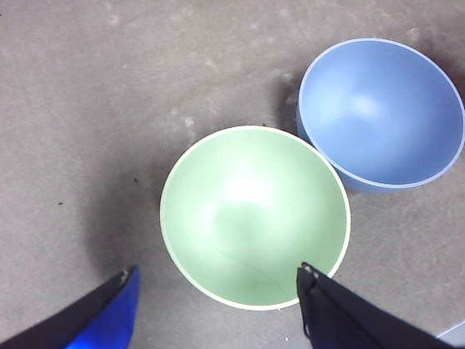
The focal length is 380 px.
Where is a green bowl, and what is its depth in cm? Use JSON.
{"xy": [255, 214], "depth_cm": 36.8}
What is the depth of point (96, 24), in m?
0.447
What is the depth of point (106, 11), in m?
0.455
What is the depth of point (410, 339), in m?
0.073
